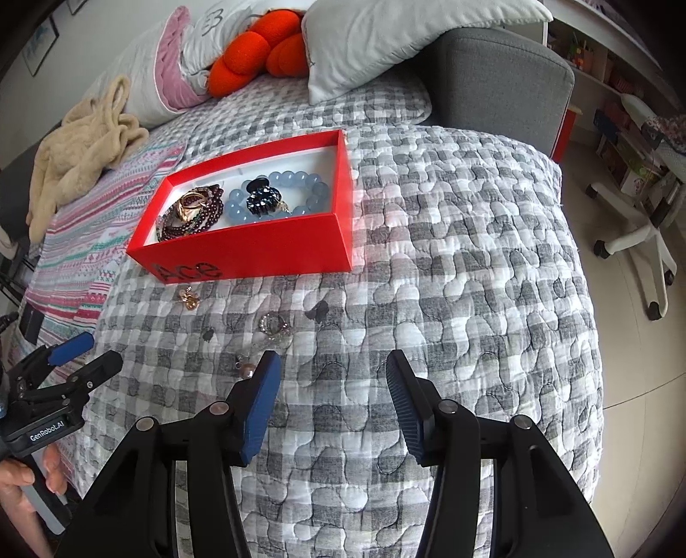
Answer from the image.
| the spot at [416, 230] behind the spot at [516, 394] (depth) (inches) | 2.6 |
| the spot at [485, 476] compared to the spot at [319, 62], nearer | spot at [485, 476] |
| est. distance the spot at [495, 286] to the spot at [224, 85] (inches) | 30.3 |
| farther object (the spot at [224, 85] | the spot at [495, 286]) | spot at [224, 85] |
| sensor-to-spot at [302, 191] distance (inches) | 6.8 |
